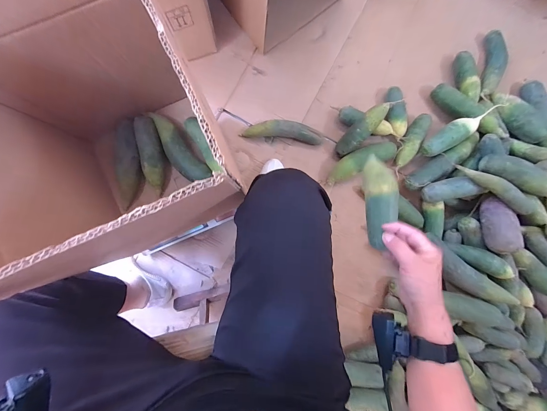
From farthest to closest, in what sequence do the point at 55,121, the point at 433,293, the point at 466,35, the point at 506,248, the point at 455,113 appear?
the point at 466,35 → the point at 455,113 → the point at 506,248 → the point at 55,121 → the point at 433,293

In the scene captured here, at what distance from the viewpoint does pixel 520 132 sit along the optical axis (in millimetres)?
801

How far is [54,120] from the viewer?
517mm

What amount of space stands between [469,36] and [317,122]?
61.1 centimetres

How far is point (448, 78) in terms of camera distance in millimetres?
825

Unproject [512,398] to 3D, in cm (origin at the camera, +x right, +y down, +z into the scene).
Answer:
(70.6, 56.8, 73.6)

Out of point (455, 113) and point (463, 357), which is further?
point (455, 113)

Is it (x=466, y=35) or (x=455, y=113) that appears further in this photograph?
(x=466, y=35)

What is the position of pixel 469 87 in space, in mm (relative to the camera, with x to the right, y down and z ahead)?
(624, -375, 794)

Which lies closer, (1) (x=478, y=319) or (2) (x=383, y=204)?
(2) (x=383, y=204)

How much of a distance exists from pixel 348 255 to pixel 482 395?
0.517m

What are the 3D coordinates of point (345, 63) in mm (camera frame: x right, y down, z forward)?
(233, -455, 800)

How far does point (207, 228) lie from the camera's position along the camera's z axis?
74.0 cm

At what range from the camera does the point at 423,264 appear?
1.115ft

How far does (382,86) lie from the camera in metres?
0.808

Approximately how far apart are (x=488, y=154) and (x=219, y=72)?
0.837 metres

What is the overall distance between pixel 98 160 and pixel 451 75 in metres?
1.098

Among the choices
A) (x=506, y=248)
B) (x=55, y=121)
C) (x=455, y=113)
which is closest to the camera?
(x=55, y=121)

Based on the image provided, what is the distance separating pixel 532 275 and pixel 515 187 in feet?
1.024

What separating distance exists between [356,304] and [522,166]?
60.0 centimetres

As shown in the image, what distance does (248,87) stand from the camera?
0.781 meters

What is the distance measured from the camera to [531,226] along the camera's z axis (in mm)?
725

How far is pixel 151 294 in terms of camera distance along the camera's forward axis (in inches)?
26.64
